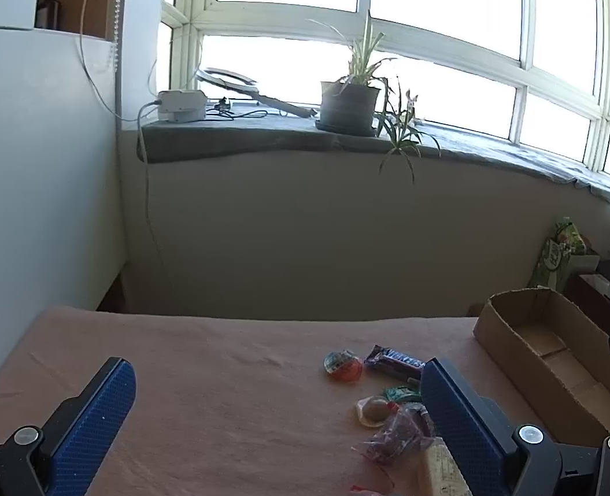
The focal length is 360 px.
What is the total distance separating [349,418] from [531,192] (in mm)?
848

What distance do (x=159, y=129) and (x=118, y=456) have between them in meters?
0.633

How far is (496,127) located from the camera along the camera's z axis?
1.532m

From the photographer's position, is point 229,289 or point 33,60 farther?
point 229,289

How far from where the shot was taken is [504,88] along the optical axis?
144.6 centimetres

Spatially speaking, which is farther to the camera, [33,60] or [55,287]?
[55,287]

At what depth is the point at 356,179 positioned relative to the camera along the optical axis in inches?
30.39

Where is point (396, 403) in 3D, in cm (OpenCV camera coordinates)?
(9.7, 16.0, 33.7)

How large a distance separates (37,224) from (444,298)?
3.175ft

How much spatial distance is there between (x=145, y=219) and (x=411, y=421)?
0.684 metres

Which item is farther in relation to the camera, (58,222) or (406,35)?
(406,35)

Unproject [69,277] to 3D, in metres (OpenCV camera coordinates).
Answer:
(-0.396, 0.048, 0.503)

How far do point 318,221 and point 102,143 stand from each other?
49.6 centimetres

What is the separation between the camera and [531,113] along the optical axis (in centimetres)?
149.8

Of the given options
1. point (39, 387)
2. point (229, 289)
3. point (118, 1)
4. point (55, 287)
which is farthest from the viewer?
point (229, 289)

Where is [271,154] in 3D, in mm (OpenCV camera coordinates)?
(-69, -196, 727)

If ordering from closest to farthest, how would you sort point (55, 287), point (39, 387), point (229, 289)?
point (39, 387)
point (55, 287)
point (229, 289)

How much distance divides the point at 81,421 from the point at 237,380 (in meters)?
0.301

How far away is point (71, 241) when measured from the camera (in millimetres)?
512

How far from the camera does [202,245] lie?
79.1cm

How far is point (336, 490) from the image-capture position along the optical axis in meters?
0.247

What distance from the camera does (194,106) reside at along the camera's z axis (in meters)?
0.745

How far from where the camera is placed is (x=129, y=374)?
0.097 meters
